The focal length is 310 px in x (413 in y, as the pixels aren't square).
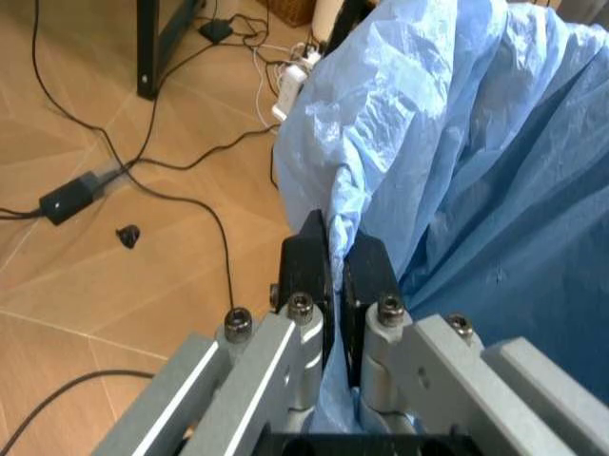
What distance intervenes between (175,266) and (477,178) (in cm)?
74.0

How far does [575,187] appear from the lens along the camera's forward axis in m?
0.15

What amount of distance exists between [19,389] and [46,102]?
651mm

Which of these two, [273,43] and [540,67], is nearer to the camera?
[540,67]

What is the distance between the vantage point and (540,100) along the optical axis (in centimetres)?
14.7

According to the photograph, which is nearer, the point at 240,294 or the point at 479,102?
the point at 479,102

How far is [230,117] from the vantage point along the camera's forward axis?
3.812 ft

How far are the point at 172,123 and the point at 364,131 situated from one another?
1061mm

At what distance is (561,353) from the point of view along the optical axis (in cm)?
16.7

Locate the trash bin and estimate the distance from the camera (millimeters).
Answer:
(476, 170), 161 millimeters

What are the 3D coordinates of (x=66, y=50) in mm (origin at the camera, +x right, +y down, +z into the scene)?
(-802, -452, 1028)

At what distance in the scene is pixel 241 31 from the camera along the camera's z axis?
1549 mm

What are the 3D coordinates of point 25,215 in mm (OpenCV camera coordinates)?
(-638, -24, 697)

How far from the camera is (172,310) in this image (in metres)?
0.71

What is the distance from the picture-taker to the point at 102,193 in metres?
0.79

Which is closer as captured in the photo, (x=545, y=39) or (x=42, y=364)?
(x=545, y=39)

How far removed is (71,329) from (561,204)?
77.8 cm

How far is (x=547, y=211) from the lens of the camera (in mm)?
161
